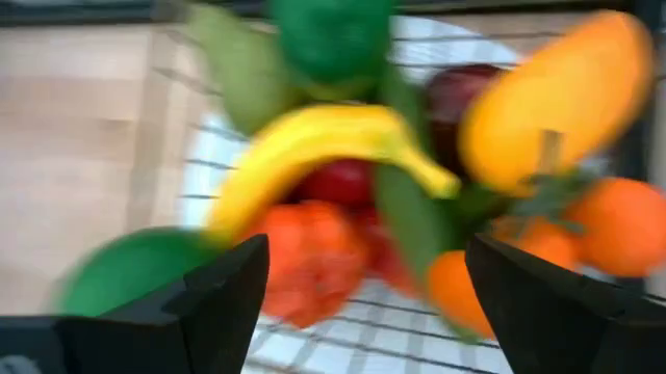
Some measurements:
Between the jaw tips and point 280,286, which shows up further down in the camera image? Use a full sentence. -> In the camera image, point 280,286 appears further down.
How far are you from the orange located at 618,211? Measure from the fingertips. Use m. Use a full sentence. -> From the end effector fingertips to the orange located at 618,211 it is 0.115 m.
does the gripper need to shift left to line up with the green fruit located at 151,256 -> Yes.
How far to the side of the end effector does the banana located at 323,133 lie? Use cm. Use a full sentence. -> The lateral move that lines the hand up with the banana located at 323,133 is 1.7 cm left.
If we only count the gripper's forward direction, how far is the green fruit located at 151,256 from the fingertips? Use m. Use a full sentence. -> Along where the gripper points, the separation between its tips and the green fruit located at 151,256 is 0.038 m.
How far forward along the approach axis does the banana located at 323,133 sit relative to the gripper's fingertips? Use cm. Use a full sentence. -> The axial distance from the jaws to the banana located at 323,133 is 8.1 cm.
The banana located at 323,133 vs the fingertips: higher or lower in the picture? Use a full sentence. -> The banana located at 323,133 is higher in the picture.
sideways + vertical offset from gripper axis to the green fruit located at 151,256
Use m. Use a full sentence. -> In the gripper frame, pointing the fingers straight at the green fruit located at 151,256 calls for a shift of 0.095 m left and 0.028 m down.
